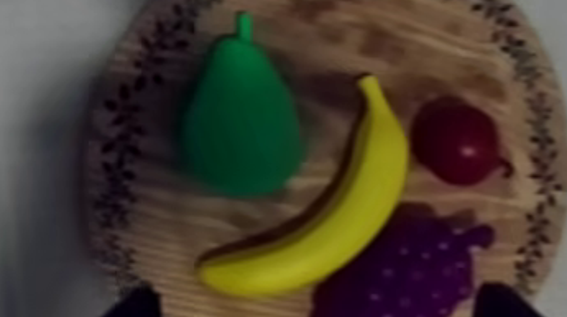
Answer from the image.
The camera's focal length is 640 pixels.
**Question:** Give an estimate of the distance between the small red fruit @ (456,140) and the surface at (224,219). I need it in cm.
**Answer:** 13.6 cm.

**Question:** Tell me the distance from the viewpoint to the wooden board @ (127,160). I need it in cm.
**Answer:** 33.5 cm.

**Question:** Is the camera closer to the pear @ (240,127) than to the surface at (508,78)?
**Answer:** Yes.

